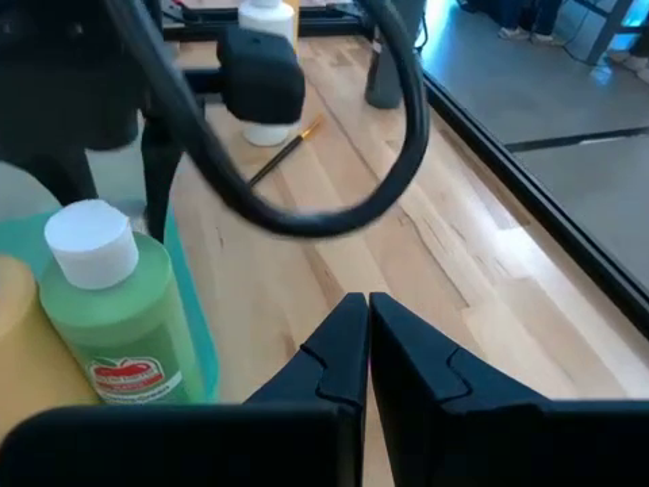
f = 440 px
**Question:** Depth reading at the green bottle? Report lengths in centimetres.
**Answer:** 16.5 cm

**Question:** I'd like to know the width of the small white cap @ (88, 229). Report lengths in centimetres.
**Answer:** 2.7 cm

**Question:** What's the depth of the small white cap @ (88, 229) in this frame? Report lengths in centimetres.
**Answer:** 15.5 cm

